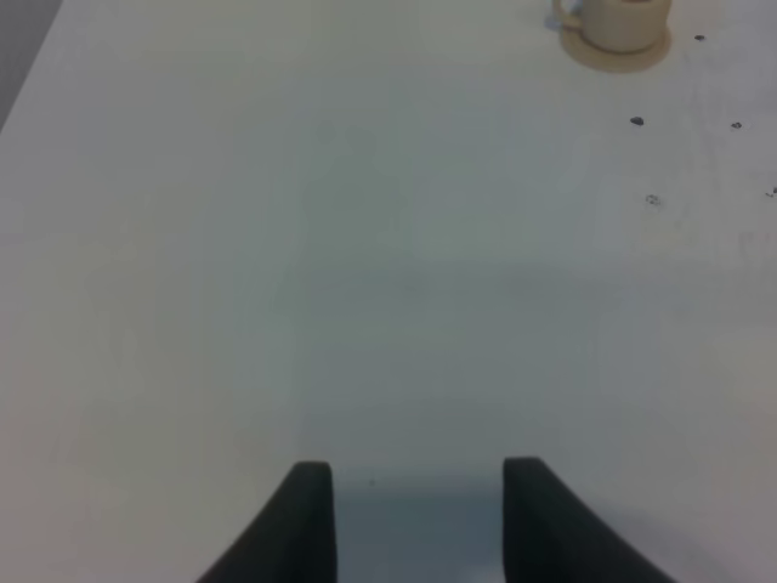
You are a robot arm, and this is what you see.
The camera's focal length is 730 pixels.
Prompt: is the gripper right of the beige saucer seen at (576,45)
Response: No.

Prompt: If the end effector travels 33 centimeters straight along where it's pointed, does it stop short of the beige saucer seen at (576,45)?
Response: Yes.

